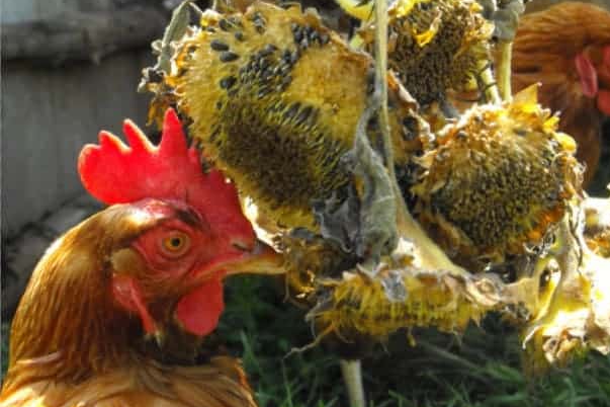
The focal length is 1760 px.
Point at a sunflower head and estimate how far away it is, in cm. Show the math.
Location: (271, 102)
Endpoints: (212, 11), (324, 197)
Apparent size = √((324 − 212)² + (197 − 11)²) = 217 px
Actual size ≈ 10.6 cm
Depth = focal length × actual size ÷ apparent size = 1760 × 10.6 ÷ 217 = 86.0 cm
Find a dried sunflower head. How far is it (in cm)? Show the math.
Location: (416, 292)
Endpoints: (317, 298), (537, 288)
Apparent size = √((537 − 317)² + (298 − 288)²) = 220 px
Actual size ≈ 10.4 cm
Depth = focal length × actual size ÷ apparent size = 1760 × 10.4 ÷ 220 = 83.2 cm
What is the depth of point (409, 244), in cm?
83.4
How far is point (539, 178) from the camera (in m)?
0.856
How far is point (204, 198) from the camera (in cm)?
107.9
